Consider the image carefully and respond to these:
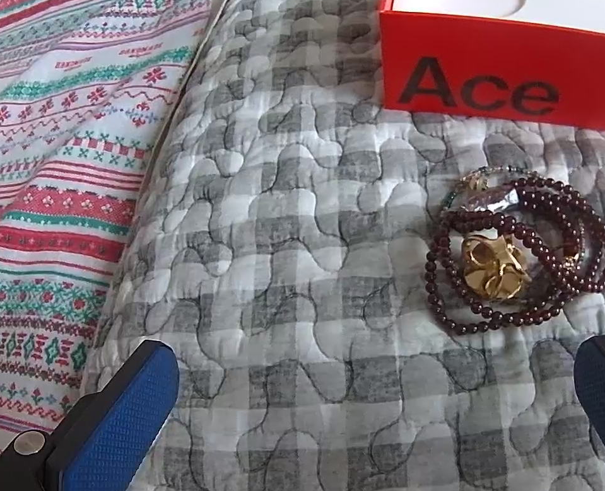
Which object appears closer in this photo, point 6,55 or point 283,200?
point 283,200

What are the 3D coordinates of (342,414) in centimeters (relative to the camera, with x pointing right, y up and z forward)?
(1.2, -5.8, 15.2)

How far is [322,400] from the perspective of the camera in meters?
0.16

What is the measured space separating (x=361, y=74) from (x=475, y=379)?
158mm

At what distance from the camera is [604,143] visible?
0.18 meters

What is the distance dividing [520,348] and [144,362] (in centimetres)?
12.4

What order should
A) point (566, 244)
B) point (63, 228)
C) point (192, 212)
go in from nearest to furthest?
point (566, 244), point (192, 212), point (63, 228)

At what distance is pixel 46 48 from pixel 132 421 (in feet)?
1.41

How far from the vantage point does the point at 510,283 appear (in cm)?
15.2

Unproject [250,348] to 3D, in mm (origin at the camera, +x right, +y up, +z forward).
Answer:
(-20, -38, 171)

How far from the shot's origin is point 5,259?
0.884ft

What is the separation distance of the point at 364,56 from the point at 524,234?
0.455 feet

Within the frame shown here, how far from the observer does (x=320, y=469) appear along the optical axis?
5.69 inches

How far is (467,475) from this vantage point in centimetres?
13.4

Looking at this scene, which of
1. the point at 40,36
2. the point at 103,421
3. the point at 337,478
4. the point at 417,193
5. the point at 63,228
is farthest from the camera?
the point at 40,36

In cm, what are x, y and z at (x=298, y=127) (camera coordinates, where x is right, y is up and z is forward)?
(-0.3, 5.6, 21.7)

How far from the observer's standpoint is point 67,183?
0.29 meters

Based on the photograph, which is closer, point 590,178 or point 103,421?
point 103,421

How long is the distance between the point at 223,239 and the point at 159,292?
0.04 meters

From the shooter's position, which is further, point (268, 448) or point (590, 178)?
point (590, 178)

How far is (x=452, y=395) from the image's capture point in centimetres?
14.7

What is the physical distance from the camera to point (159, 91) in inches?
11.85
